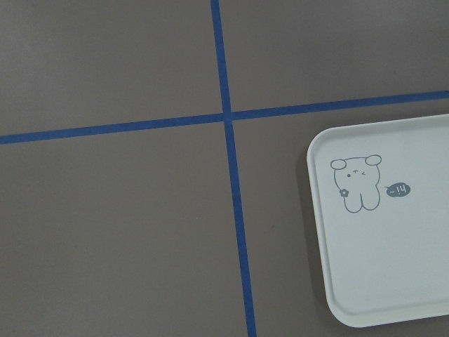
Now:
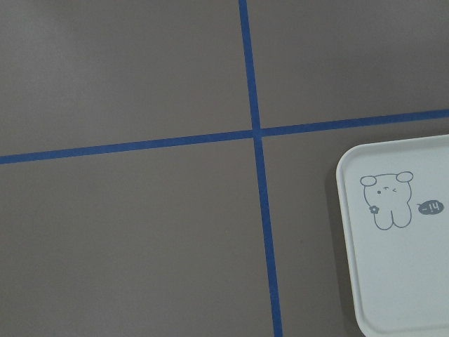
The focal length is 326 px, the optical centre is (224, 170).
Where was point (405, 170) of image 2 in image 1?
[374, 154]
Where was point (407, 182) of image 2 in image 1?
[376, 165]
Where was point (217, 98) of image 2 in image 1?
[186, 80]
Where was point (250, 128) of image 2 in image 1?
[221, 111]
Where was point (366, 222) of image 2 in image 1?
[336, 205]
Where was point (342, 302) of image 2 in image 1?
[314, 286]
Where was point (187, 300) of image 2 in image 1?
[157, 290]
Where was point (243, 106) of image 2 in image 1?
[213, 89]
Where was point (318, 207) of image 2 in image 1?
[289, 191]
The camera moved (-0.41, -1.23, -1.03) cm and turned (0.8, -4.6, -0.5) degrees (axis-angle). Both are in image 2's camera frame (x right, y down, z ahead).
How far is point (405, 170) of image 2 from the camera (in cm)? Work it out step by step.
Match in image 1: (374, 154)
Lens distortion: small
Corrected for the turn = (374, 154) rotated by (-0.8, 4.6, 0.5) degrees = (407, 159)
Parallax in y = 159 - 170 = -11 px
Pixels from centre = 159 - 170 = -11 px
Depth = (focal length · move down - pixels from centre · move ahead) / parallax = (326 · (-1.23) - (-11) · (-1.03)) / (-11) = (-400.98 - 11.33) / (-11) = -412.31 / (-11) = 37.5 cm
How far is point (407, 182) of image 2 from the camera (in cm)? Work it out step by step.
Match in image 1: (376, 165)
Lens distortion: small
Corrected for the turn = (376, 165) rotated by (-0.8, 4.6, 0.5) degrees = (409, 171)
Parallax in y = 171 - 182 = -11 px
Pixels from centre = 171 - 170 = 1 px
Depth = (focal length · move down - pixels from centre · move ahead) / parallax = (326 · (-1.23) - 1 · (-1.03)) / (-11) = (-400.98 - (-1.03)) / (-11) = -399.95 / (-11) = 36.4 cm
